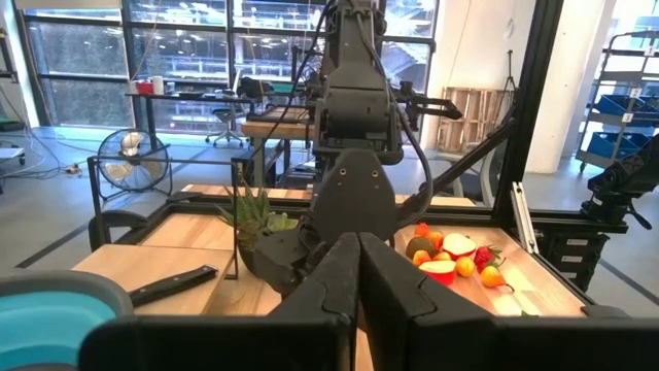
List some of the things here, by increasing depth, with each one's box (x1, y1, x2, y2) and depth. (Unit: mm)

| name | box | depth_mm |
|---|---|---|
| teal collapsible bowl | [0, 271, 133, 370] | 281 |
| black knife | [129, 265, 218, 307] | 398 |
| wooden cutting board | [73, 244, 233, 315] | 441 |
| orange fruit | [456, 257, 476, 277] | 536 |
| red strawberry | [474, 245, 501, 273] | 565 |
| red apple half | [443, 233, 477, 261] | 590 |
| brown kiwi | [406, 237, 437, 259] | 594 |
| orange fruit | [427, 231, 444, 251] | 617 |
| round metal fan | [98, 129, 169, 192] | 2915 |
| office chair | [205, 69, 247, 147] | 3825 |
| wooden crate | [438, 88, 506, 153] | 4413 |

